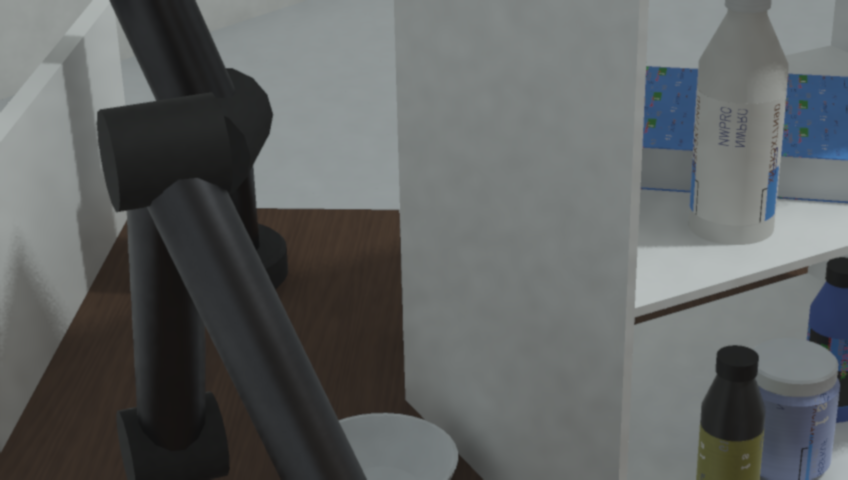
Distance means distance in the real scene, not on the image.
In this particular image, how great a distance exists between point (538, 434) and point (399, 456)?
160 mm

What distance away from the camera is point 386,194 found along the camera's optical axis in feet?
10.696

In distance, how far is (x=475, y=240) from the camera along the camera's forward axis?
3.814 ft

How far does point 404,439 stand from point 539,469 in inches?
5.89

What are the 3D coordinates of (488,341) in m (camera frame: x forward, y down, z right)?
(1.182, 0.077, 0.049)

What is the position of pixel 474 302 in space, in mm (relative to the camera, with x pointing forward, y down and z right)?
(1188, 47, 38)

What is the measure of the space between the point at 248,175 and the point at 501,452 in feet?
1.422

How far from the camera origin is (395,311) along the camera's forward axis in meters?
1.495

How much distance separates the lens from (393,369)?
140.0cm

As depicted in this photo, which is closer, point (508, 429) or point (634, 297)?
point (634, 297)

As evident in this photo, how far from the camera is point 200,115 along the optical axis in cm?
90.0

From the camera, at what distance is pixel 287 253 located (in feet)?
5.278

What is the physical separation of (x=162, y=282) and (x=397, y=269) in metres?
0.627

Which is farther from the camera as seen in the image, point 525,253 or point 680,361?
point 680,361

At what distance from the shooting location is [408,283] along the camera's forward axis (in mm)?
1292

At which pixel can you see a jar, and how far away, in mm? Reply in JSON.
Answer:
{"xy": [797, 408], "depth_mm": 1184}

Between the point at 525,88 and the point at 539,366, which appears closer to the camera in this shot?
the point at 525,88

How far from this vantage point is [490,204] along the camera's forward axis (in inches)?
44.39
